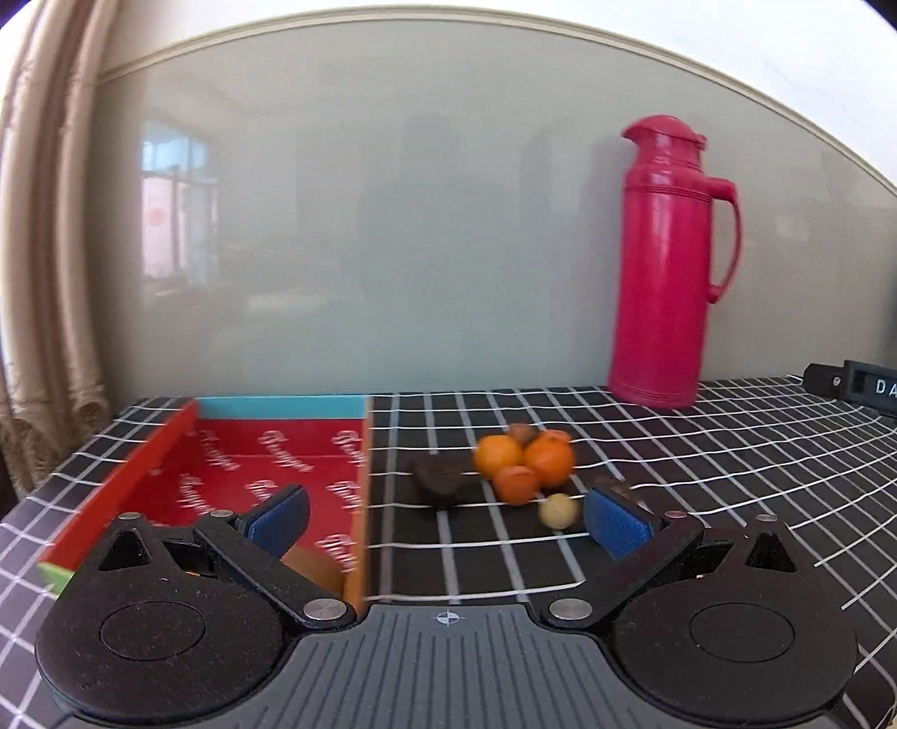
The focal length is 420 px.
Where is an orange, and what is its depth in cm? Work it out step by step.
Position in the image: (496, 451)
Opposite edges: (474, 464), (517, 442)
Span in the image = sqrt((517 - 474)**2 + (464 - 442)**2) = 48 px
Physical span ~ 3.9 cm
Depth = focal length * physical span / span in the image = 420 * 3.9 / 48 = 34.1 cm
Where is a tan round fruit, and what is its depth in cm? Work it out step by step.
Position in the image: (559, 510)
Opposite edges: (548, 527), (567, 495)
Span in the image = sqrt((567 - 548)**2 + (527 - 495)**2) = 37 px
Physical span ~ 2.5 cm
Depth = focal length * physical span / span in the image = 420 * 2.5 / 37 = 28.4 cm
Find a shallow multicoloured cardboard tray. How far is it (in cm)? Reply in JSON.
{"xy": [219, 451], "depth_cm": 34.8}
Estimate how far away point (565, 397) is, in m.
0.529
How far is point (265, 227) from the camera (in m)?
0.488
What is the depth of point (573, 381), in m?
0.594
